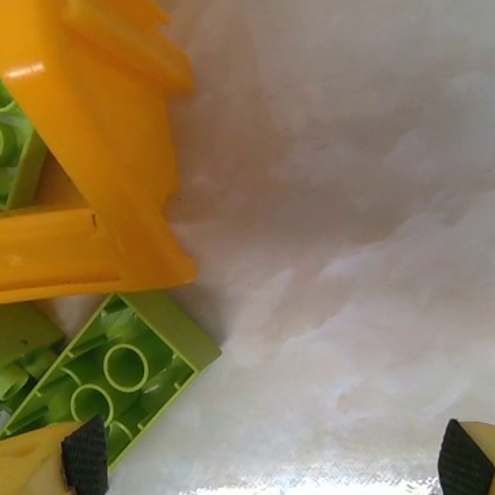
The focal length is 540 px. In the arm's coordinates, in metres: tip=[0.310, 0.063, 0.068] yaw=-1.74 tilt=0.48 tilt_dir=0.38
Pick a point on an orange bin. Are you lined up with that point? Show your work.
Orange bin: at (87, 63)
Going straight down, the gripper lands at: (325, 361)
Gap right in the picture ≈ -0.034 m
Gap up in the picture ≈ 0.069 m
Picture right, in the arm's axes = (cos(yaw), sin(yaw)) = (cos(-1.74), sin(-1.74)) = (-0.168, -0.986)
Picture up, in the arm's axes = (-sin(yaw), cos(yaw)) = (0.986, -0.168)
Move = gap right × picture right + gap up × picture up = -0.034 × (-0.168, -0.986) + 0.069 × (0.986, -0.168) = (0.074, 0.022) m
Goal = tip + move = (0.310, 0.063) + (0.074, 0.022) = (0.384, 0.085) m
Distance to move = √(0.074² + 0.022²) = 0.077 m
Lined up (within 0.02 m)? 0.077 ≥ 0.02, so no
